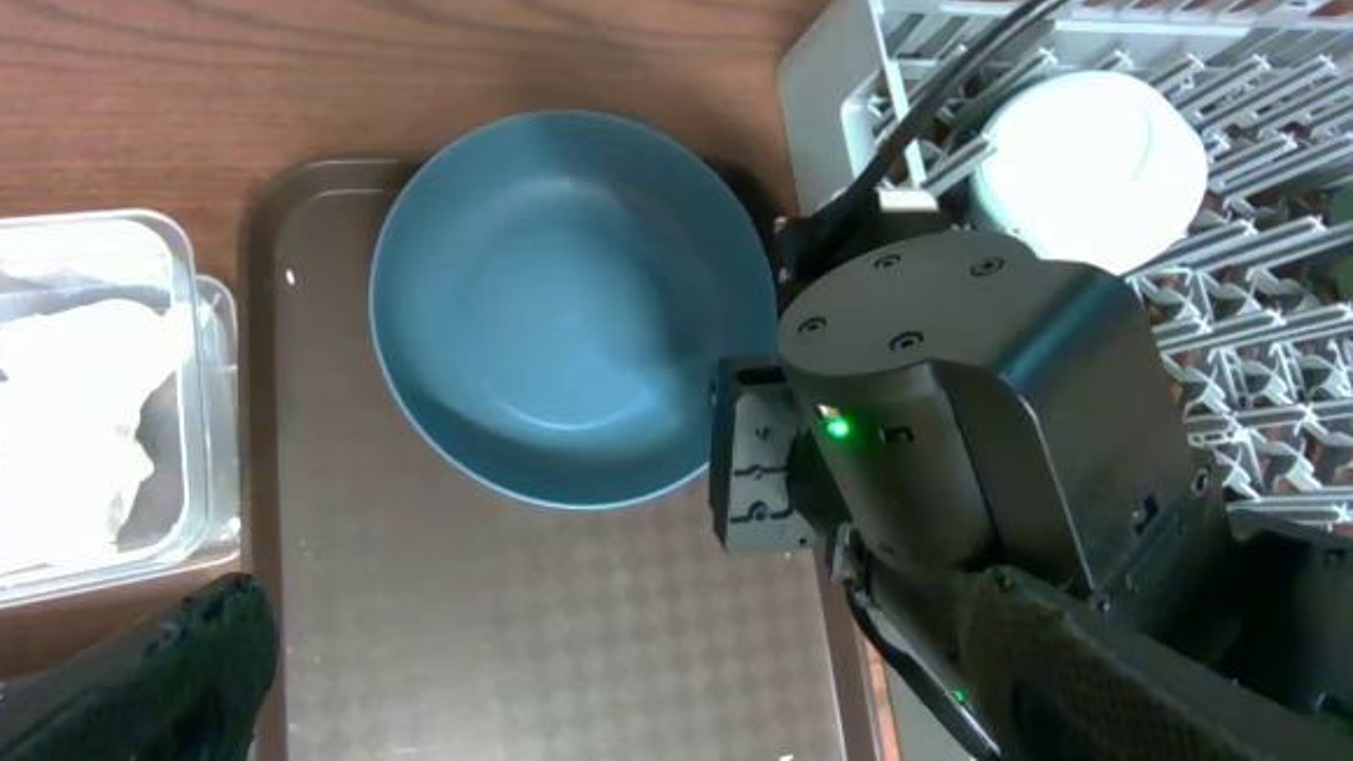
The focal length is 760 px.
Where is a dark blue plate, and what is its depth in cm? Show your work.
Pixel: (561, 306)
Edge pixels: (467, 470), (667, 138)
Apparent size = √((667 − 467)² + (470 − 138)²) = 388 px
Actual size ≈ 19.8 cm
Depth = focal length × actual size / apparent size = 760 × 19.8 / 388 = 38.8 cm
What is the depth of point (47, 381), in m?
0.32
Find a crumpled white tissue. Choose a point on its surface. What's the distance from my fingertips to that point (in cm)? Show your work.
Where the fingertips would meet: pixel (605, 610), depth ≈ 9.5 cm
Crumpled white tissue: pixel (59, 435), depth ≈ 31.8 cm
Forward = object depth − fingertip depth = 31.8 − 9.5 = 22.3 cm
Right of the fingertips ≈ -23.4 cm
Down from the fingertips ≈ 0.6 cm
Total distance = √(forward² + right² + down²) = √(22.3² + (-23.4)² + 0.6²) = 32.3 cm
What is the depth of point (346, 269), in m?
0.40
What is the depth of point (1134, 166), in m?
0.38
